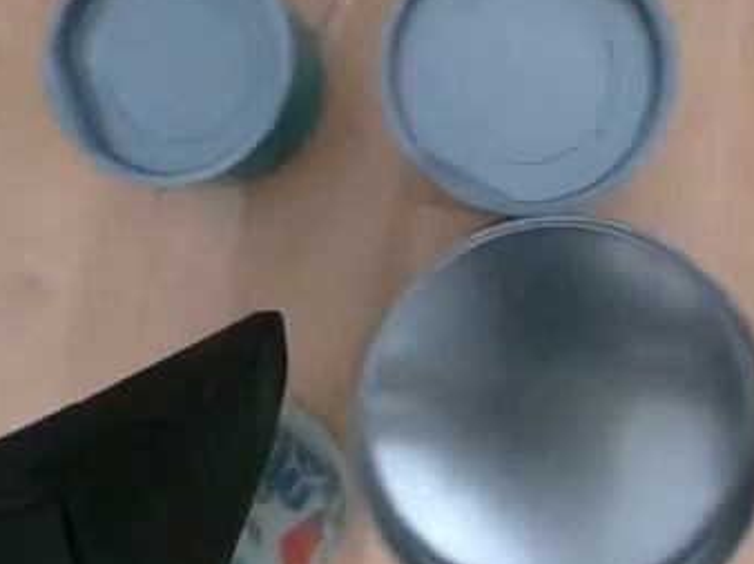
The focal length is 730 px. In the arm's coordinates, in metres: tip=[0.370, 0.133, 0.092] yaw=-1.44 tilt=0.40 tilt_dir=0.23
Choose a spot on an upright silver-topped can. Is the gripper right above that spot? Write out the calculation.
Upright silver-topped can: pixel (561, 409)
Where the gripper would land: (553, 333)
Error right in the image ≈ 0.001 m
Error up in the image ≈ -0.012 m
Image right, in the arm's axes = (cos(yaw), sin(yaw)) = (cos(-1.44), sin(-1.44)) = (0.130, -0.991)
Image up, in the arm's axes = (-sin(yaw), cos(yaw)) = (0.991, 0.130)
Move = error right × image right + error up × image up = 0.001 × (0.130, -0.991) + (-0.012) × (0.991, 0.130) = (-0.012, -0.003) m
Target = tip + move = (0.370, 0.133) + (-0.012, -0.003) = (0.358, 0.130) m
Length of the move = √((-0.012)² + (-0.003)²) = 0.012 m
Lined up (within 0.02 m)? 0.012 < 0.02, so yes
